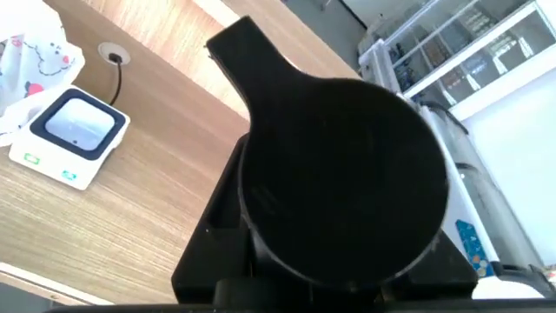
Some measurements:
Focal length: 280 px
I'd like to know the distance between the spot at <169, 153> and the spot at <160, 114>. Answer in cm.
About 9.3cm apart.

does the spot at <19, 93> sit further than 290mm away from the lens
Yep.

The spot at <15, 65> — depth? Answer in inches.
Depth: 16.5in.

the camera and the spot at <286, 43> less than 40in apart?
Yep.

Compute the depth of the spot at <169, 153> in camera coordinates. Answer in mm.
541mm.

